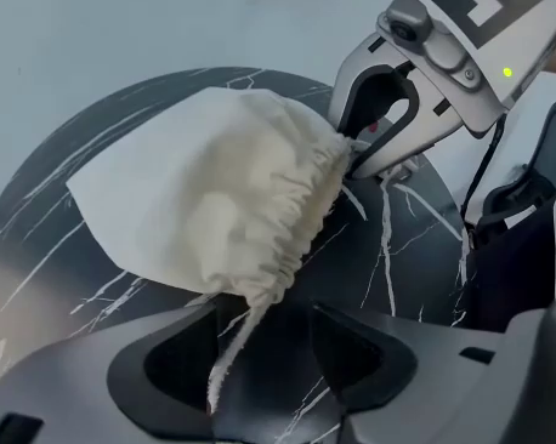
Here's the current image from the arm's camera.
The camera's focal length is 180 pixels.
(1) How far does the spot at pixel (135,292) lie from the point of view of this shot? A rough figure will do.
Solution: roughly 11 cm
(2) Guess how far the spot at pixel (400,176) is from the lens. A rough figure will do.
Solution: roughly 20 cm
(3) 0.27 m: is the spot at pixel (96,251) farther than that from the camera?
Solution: no
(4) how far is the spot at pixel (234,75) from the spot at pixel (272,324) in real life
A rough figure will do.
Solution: roughly 46 cm
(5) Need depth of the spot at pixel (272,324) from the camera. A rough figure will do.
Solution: roughly 11 cm
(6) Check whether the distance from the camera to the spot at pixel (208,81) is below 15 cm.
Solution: no
